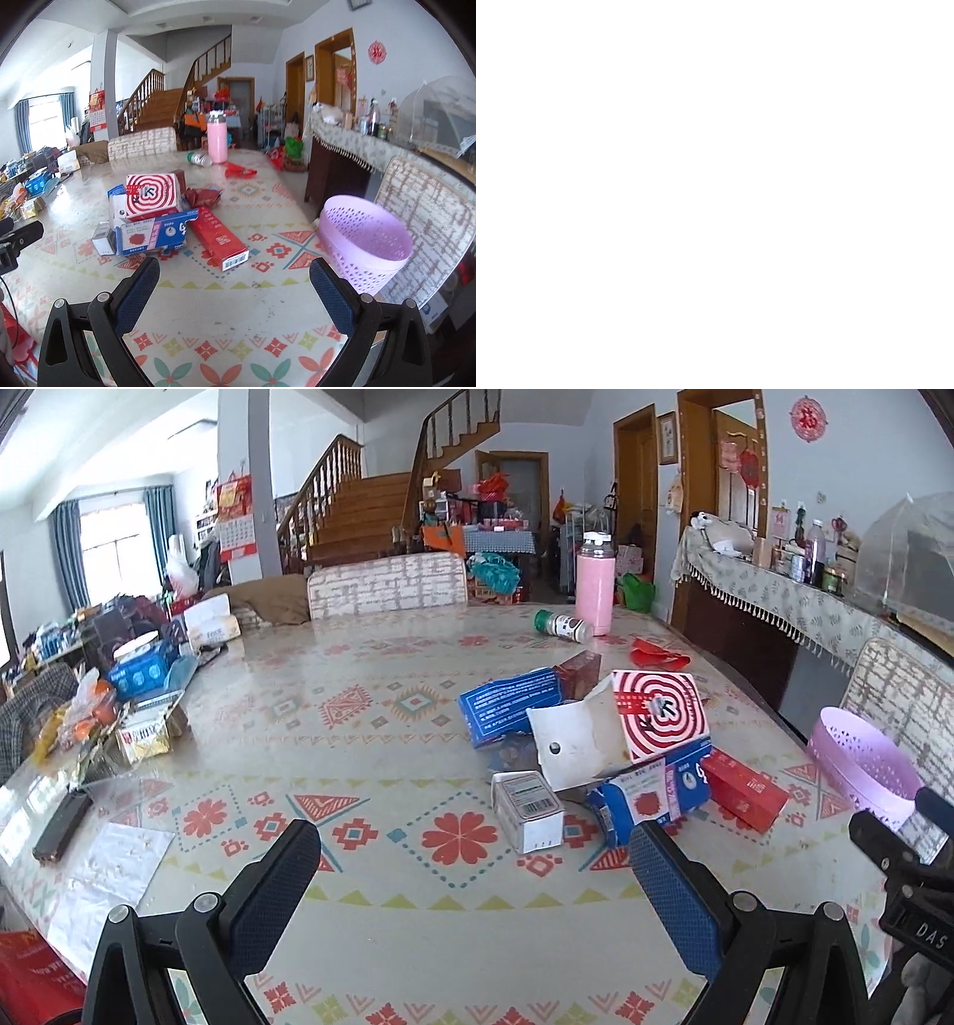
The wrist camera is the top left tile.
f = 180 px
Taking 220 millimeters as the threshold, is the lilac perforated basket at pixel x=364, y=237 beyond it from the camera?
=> yep
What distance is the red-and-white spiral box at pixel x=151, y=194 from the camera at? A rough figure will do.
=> 237 millimeters
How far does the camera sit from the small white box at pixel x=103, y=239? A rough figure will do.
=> 226 millimeters
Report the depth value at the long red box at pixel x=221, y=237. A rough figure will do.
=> 250 millimeters
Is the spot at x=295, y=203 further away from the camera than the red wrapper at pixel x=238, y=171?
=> nope
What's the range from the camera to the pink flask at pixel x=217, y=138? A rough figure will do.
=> 589 millimeters
